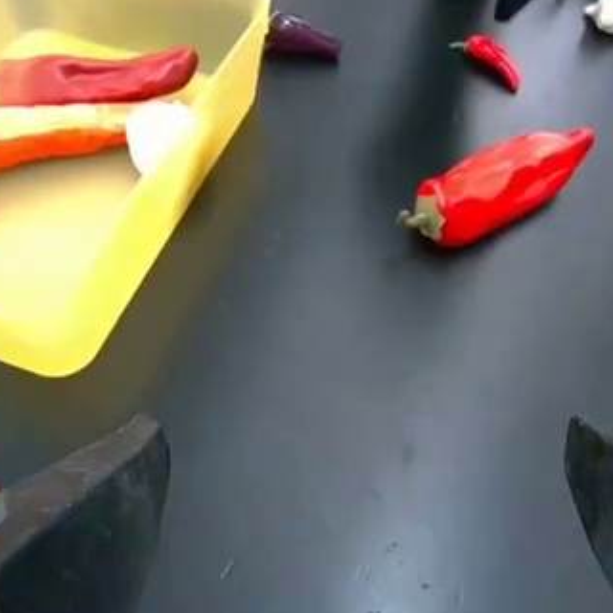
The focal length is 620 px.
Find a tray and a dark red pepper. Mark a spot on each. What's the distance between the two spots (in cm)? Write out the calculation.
Tray: at (0, 261), depth ≈ 32.2 cm
Dark red pepper: at (512, 175), depth ≈ 34.8 cm
Offset in the image plane ≈ 28.0 cm
Depth offset = 34.8 − 32.2 = 2.6 cm
Straight-line distance = √(offset in the image plane² + depth offset²) = √(28.0² + 2.6²) = 28.1 cm
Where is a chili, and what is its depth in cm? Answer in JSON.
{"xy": [48, 79], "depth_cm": 35.4}
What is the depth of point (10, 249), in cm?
32.7
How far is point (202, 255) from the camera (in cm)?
33.8
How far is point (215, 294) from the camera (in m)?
0.33
